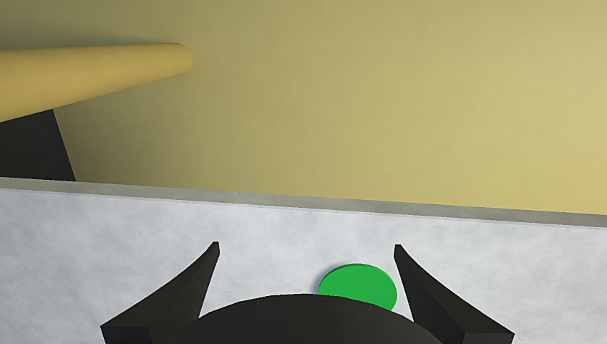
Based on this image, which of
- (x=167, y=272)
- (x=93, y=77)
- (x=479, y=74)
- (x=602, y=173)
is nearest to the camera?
(x=167, y=272)

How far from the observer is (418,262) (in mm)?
329

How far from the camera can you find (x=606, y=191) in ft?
3.122

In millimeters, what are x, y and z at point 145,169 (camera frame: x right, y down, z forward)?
(-558, -9, 1053)

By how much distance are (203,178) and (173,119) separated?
220 mm

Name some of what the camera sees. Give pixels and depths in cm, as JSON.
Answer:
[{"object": "coaster", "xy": [361, 284], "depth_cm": 34.4}]

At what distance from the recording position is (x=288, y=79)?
886mm

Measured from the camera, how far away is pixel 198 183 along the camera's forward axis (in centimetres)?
106.0

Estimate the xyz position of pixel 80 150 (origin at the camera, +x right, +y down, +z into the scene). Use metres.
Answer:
(-0.781, -0.074, 1.043)

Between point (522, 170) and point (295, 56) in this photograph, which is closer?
point (295, 56)

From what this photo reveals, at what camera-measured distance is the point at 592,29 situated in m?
0.774

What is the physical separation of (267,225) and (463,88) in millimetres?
790

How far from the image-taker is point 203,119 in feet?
3.148

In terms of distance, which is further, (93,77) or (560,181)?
(560,181)

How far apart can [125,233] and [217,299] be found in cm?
13.7

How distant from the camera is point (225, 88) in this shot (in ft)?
2.995

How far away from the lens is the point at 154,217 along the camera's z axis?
13.10 inches

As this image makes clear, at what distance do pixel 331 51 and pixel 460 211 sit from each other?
659 millimetres
